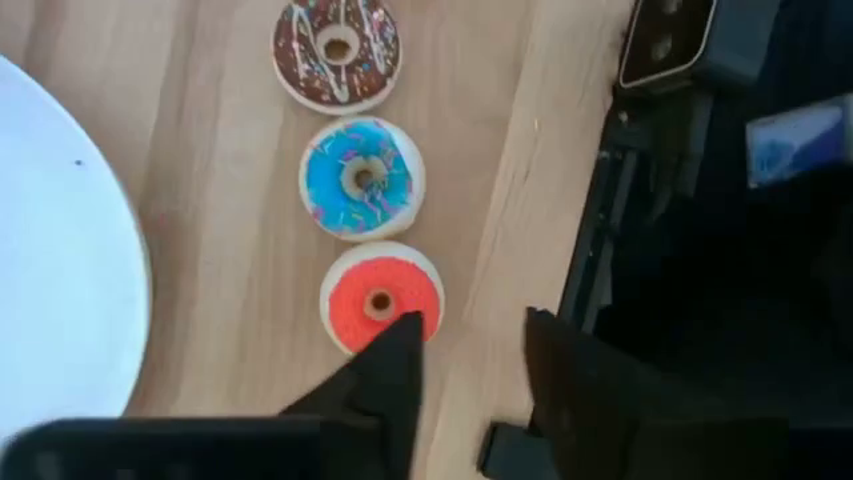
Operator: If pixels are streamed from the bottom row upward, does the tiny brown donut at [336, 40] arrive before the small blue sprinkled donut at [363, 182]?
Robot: no
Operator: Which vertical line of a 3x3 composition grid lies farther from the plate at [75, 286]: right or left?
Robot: right
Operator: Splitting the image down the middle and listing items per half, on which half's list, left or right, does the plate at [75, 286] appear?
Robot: left
